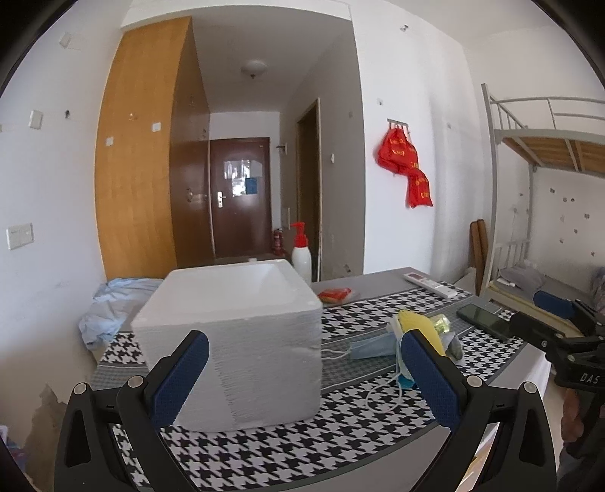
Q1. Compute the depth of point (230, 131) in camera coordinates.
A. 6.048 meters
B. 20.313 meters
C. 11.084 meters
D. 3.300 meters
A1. D

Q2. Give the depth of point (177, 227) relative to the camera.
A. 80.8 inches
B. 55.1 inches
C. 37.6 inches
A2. B

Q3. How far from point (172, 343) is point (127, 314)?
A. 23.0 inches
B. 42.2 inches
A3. B

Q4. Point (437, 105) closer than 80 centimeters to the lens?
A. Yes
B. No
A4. B

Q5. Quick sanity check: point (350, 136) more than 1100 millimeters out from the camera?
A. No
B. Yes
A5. B

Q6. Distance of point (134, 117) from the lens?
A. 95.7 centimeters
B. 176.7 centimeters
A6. A

